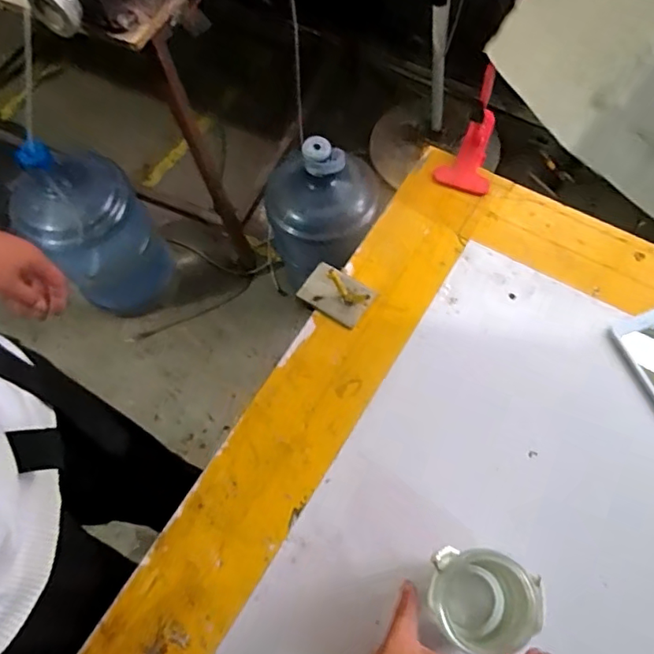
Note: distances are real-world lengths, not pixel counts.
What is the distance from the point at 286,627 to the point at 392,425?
0.22 m

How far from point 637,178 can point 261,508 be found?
459 millimetres

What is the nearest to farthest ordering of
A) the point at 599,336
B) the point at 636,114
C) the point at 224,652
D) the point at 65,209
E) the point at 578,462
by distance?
the point at 636,114, the point at 224,652, the point at 578,462, the point at 599,336, the point at 65,209

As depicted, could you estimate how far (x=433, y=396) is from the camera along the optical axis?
0.57 metres

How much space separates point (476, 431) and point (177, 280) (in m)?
1.10

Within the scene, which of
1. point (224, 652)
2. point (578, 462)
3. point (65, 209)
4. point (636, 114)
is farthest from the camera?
point (65, 209)

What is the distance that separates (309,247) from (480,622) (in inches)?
32.99

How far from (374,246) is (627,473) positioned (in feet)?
1.25

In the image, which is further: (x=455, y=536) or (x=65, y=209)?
(x=65, y=209)

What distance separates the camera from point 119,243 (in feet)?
4.28

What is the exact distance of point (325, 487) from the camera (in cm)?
53.1

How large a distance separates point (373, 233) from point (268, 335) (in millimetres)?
780

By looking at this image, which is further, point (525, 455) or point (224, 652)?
point (525, 455)

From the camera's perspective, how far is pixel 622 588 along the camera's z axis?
1.527ft

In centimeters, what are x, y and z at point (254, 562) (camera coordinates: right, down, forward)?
(-6.9, 23.1, 50.3)

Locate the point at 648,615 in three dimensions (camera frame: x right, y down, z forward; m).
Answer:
(0.305, 0.275, 0.452)

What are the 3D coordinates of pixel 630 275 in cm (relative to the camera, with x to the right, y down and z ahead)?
(36.4, -6.1, 60.6)

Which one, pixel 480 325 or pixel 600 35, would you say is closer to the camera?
pixel 600 35

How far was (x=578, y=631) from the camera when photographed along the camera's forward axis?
460 mm

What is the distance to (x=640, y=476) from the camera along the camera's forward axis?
0.51 m

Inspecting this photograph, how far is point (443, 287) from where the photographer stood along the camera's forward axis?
614mm

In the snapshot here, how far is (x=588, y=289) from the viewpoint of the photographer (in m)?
0.60

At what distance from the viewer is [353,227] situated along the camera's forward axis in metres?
1.12
